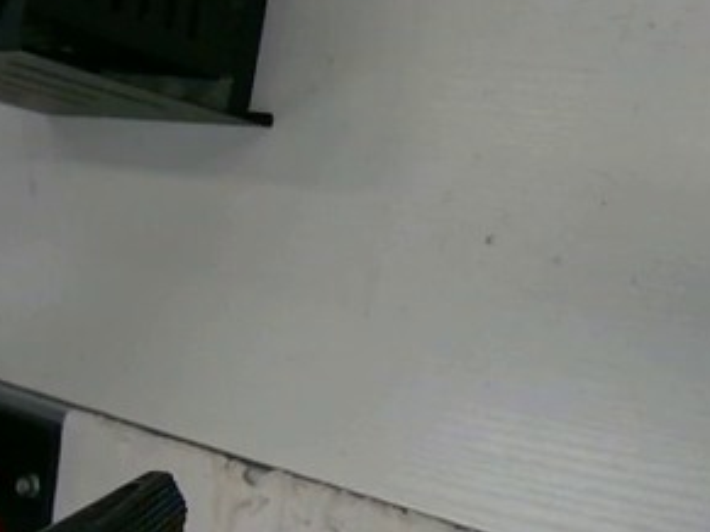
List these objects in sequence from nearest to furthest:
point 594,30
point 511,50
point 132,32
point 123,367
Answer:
1. point 594,30
2. point 511,50
3. point 132,32
4. point 123,367

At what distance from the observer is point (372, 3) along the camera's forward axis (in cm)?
43.8

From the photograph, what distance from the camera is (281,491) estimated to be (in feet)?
1.426

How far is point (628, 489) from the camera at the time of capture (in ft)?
1.090

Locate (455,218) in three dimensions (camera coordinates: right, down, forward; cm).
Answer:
(4.1, -1.9, 39.6)

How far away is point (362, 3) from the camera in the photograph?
0.442 meters

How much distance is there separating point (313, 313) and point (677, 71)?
190mm

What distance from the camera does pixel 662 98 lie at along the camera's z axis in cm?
34.3

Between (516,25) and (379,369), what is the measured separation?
15.2 cm

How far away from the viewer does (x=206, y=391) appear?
0.480 metres

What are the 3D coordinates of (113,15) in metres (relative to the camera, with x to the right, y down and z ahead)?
(-0.095, -0.099, 0.408)

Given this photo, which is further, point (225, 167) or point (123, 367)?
point (123, 367)

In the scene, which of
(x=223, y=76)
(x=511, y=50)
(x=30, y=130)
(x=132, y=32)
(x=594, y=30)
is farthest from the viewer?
(x=30, y=130)

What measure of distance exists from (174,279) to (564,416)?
0.761 feet

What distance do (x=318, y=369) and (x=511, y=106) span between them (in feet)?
0.472

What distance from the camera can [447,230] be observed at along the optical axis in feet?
1.302

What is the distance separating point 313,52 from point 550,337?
183mm

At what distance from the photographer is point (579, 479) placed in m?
0.345

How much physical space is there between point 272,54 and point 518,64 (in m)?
0.139

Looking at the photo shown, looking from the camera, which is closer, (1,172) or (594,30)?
(594,30)

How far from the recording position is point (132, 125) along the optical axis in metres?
0.538

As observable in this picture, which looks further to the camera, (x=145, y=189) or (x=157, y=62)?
(x=145, y=189)

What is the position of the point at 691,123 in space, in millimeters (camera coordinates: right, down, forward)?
(119, -51, 334)
